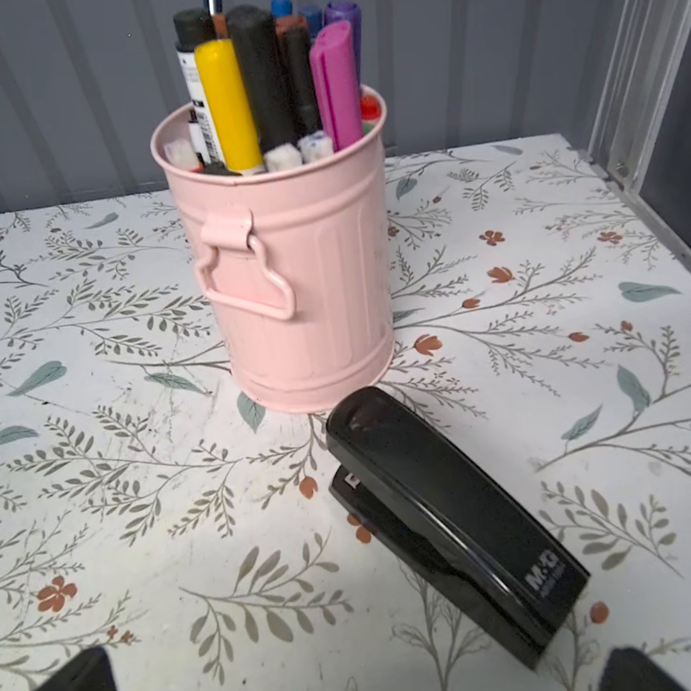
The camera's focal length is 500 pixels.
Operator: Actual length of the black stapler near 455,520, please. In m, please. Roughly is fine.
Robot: approx. 0.10 meters
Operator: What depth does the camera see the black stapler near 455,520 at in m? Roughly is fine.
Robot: approx. 0.16 meters
